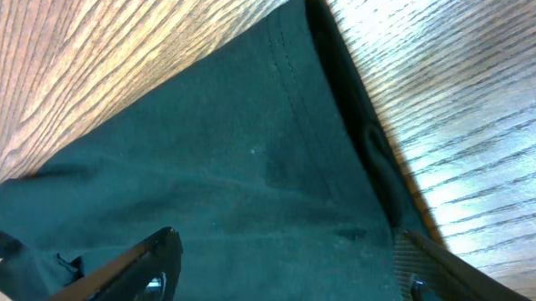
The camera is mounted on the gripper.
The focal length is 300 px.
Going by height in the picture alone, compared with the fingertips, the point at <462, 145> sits higher.
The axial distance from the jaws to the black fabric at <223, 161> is 8.4 cm.
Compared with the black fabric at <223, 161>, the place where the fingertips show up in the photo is lower.
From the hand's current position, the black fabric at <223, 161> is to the left.
